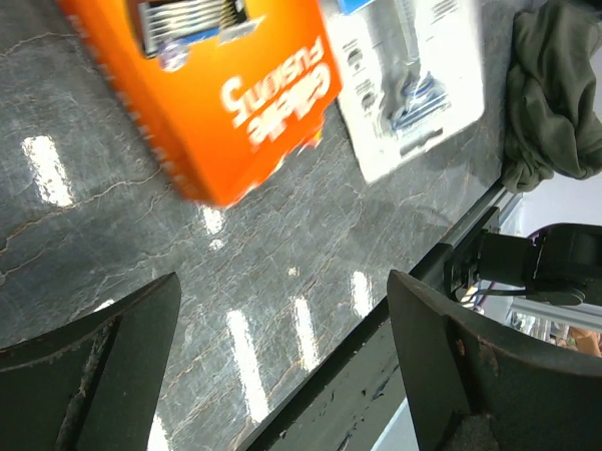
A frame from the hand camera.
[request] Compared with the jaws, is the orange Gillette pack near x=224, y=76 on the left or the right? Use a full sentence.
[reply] To bring the tool in line with the orange Gillette pack near x=224, y=76, nudge it left.
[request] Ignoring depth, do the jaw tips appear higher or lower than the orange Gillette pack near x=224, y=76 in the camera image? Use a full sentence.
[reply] The jaw tips are lower in the camera image.
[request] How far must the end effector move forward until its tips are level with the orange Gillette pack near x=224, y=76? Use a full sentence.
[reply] Counting only the direction the gripper points, the orange Gillette pack near x=224, y=76 is ahead of the jaw tips by 5.9 cm.
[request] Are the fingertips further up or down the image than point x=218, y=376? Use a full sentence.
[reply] The fingertips are further up in the image.
